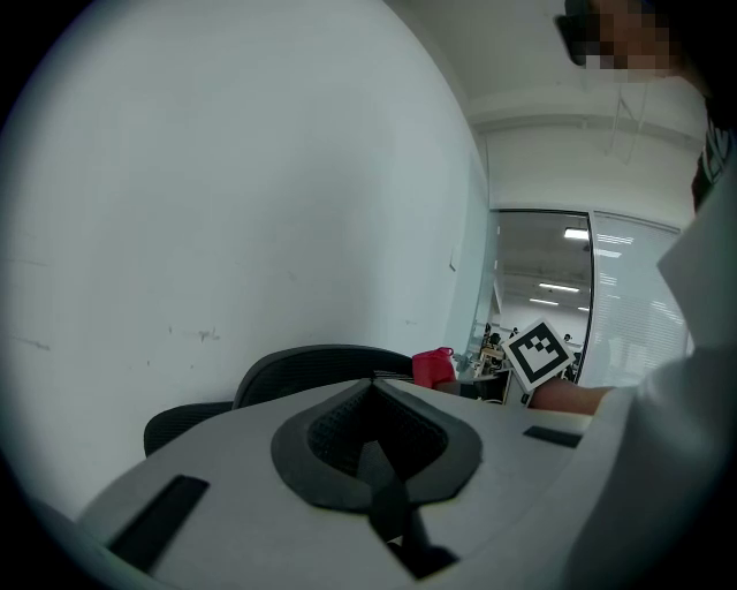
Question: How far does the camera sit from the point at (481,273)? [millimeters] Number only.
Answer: 1073

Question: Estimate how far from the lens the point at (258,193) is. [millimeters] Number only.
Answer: 202

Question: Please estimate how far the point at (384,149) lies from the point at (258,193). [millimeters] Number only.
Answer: 327

